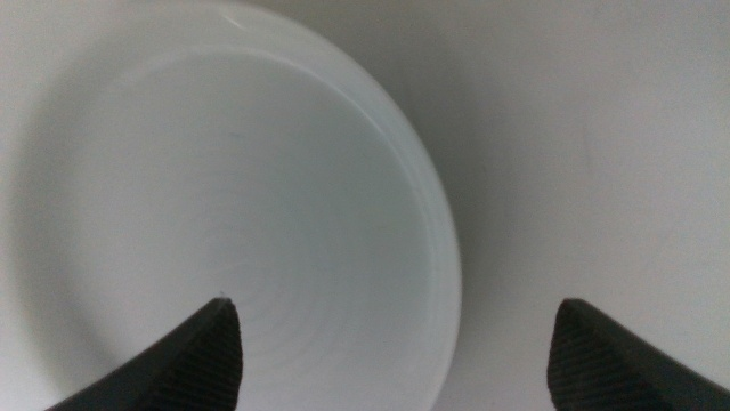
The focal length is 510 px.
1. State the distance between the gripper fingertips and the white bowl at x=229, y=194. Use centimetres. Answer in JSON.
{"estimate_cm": 10.3}
